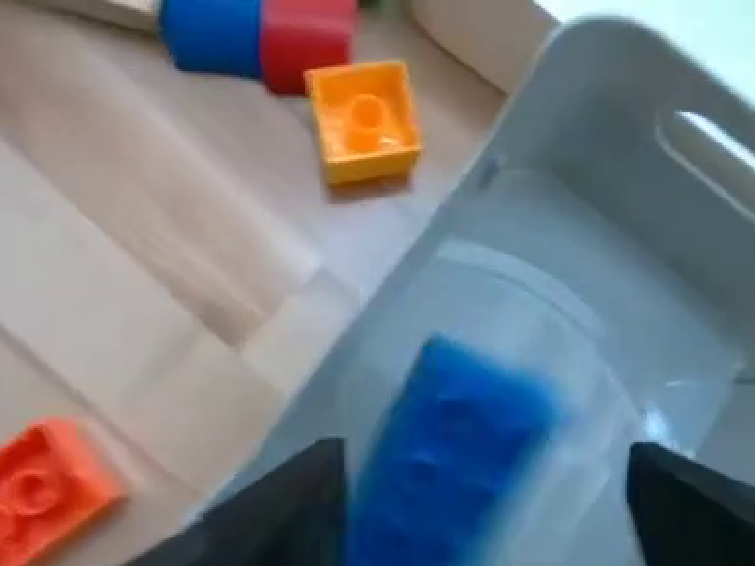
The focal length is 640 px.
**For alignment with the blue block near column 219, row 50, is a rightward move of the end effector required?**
no

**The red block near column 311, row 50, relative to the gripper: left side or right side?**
left

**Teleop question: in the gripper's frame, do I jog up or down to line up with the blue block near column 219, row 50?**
up

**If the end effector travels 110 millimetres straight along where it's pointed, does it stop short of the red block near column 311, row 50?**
yes

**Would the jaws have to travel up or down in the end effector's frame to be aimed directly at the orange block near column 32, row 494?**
down

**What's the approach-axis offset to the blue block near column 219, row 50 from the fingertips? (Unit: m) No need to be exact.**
approximately 0.14 metres

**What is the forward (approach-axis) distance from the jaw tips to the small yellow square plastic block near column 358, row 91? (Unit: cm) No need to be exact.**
approximately 13 centimetres

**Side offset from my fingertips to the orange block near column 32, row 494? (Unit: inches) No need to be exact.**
left by 5 inches

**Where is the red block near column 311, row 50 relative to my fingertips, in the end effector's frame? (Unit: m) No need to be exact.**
left by 0.05 metres, up by 0.08 metres and forward by 0.14 metres

